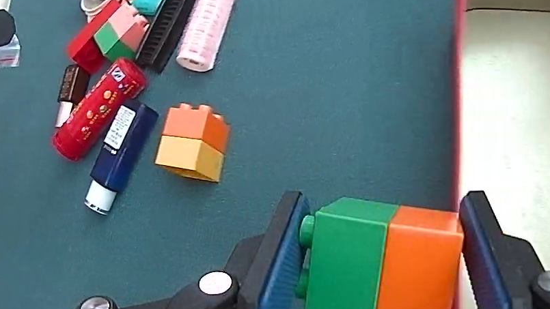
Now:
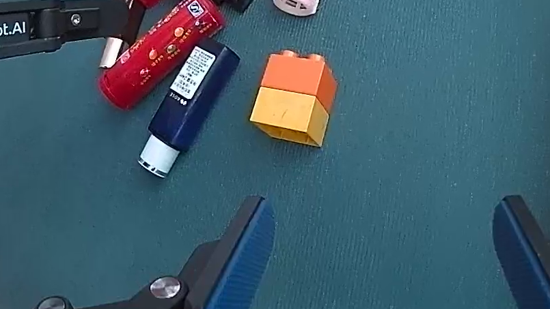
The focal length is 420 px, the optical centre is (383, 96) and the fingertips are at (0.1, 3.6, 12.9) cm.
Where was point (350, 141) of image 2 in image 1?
[241, 176]
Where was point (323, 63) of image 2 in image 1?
[209, 111]
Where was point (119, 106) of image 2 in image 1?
[70, 158]
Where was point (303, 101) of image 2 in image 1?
[193, 145]
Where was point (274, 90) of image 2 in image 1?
[172, 137]
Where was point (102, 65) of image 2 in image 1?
[56, 126]
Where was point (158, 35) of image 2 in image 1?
[93, 98]
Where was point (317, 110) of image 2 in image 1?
[206, 151]
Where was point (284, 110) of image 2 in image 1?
[180, 153]
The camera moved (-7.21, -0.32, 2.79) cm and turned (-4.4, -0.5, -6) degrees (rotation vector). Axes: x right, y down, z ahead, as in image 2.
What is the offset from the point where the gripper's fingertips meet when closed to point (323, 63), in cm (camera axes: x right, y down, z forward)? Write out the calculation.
Same point in image 1: (209, 111)
Lens distortion: too large to triangulate
Estimated depth ~ 20.9 cm
Right of the camera = (x - centre x) * depth / focal length = (323 - 383) * 20.9 / 420 = -3.0 cm
Down from the camera = (y - centre y) * depth / focal length = (63 - 96) * 20.9 / 420 = -1.6 cm
From the fingertips = (right, down, depth) - fingertips = (-3.0, -1.6, 20.9) - (0.1, 3.6, 12.9) = (-3.1, -5.2, 8.0) cm
Between the fingers? no
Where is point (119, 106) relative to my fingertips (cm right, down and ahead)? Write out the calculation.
Same point in image 1: (70, 158)
Lens distortion: too large to triangulate
Estimated depth ~ 22.8 cm
Right of the camera ~ -16.7 cm
Down from the camera ~ 0.6 cm
From the fingertips = (right, down, depth) - fingertips = (-16.7, 0.6, 22.8) - (0.1, 3.6, 12.9) = (-16.8, -3.0, 9.9) cm
Between the fingers? no
